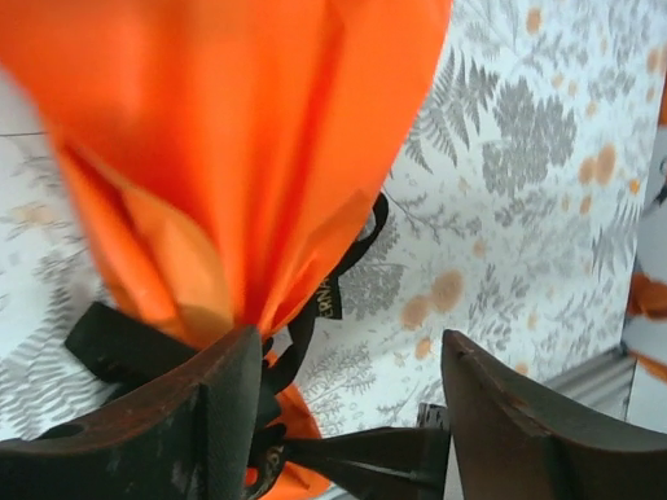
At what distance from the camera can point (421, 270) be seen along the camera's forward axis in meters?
0.426

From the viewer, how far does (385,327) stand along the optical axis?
413 millimetres

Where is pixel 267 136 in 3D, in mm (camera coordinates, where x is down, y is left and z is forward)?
(-58, 34, 266)

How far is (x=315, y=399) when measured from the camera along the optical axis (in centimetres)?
38.3

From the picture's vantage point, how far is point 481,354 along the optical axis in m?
0.116

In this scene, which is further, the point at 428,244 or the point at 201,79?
the point at 428,244

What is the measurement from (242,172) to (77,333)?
4.59 inches

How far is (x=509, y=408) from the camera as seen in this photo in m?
0.083

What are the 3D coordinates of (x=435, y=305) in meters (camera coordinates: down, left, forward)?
(0.049, -0.091, 0.446)

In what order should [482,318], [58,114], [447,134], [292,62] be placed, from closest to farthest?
[58,114], [292,62], [447,134], [482,318]

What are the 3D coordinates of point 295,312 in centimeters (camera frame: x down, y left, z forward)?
(3.7, 2.2, 29.8)

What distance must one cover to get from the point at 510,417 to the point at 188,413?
0.176 ft

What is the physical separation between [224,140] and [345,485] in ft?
0.629

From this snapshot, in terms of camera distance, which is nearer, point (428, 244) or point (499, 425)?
point (499, 425)

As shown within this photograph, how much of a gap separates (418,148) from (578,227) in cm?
27.6

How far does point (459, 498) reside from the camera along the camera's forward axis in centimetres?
21.7

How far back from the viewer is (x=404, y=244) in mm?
408

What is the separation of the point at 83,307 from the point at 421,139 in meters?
0.265

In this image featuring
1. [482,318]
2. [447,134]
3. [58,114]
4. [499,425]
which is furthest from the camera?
[482,318]

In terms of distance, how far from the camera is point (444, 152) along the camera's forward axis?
1.364ft

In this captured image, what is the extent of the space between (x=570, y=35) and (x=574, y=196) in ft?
0.538

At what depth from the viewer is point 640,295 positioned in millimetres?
742
